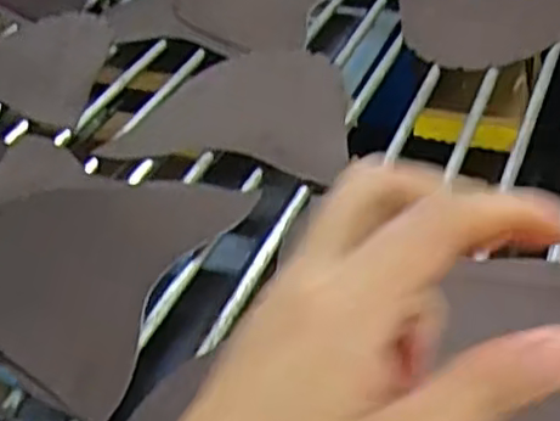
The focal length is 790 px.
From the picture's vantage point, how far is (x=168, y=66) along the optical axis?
3.192 feet

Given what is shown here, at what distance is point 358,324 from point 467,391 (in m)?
0.03

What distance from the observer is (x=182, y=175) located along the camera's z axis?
0.78 meters

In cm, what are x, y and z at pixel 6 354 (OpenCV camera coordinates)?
(-21.4, 11.3, 62.3)

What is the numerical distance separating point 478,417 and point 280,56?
2.517ft

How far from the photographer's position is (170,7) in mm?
1045

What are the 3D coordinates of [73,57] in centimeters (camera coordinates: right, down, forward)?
(-25.2, -18.6, 97.1)

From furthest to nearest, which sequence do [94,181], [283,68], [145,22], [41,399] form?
[145,22] → [283,68] → [94,181] → [41,399]

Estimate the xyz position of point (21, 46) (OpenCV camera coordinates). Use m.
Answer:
(-0.329, -0.208, 1.010)

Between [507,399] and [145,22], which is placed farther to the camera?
[145,22]

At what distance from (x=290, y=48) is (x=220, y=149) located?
0.19 metres

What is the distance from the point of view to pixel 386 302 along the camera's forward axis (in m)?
0.20

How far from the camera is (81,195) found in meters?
0.75

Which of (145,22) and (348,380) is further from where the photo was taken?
(145,22)

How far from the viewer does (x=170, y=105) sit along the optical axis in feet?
2.90

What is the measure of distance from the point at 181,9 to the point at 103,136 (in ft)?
0.92

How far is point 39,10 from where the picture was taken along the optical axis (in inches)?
43.16

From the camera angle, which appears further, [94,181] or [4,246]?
[94,181]

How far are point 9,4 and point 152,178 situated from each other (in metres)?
0.49

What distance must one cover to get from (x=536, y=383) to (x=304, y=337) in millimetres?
61

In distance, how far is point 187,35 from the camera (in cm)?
99.4

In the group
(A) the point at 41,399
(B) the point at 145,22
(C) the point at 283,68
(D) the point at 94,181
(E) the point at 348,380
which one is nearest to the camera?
(E) the point at 348,380

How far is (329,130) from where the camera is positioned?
0.80 metres
